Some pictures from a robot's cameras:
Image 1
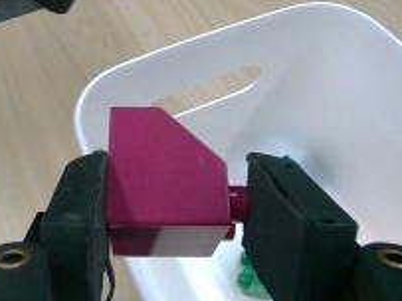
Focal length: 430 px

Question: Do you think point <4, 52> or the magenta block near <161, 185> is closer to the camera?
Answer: The magenta block near <161, 185>

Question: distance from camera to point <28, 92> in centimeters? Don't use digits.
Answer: Forty centimetres

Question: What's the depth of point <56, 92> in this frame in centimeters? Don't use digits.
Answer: Forty centimetres

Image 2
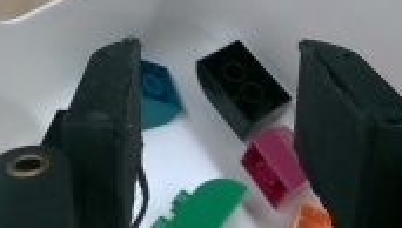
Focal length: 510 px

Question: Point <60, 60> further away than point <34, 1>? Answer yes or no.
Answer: No

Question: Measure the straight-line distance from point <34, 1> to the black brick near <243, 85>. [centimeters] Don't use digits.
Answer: Sixteen centimetres

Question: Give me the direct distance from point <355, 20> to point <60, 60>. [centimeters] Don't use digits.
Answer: Fifteen centimetres

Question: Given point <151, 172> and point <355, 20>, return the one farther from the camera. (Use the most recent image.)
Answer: Point <151, 172>

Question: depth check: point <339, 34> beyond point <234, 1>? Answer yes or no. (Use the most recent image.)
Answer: No

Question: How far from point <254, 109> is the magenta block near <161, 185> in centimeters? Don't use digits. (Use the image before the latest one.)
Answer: Twenty-four centimetres

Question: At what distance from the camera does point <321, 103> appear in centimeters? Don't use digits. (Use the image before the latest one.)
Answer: Thirty-one centimetres

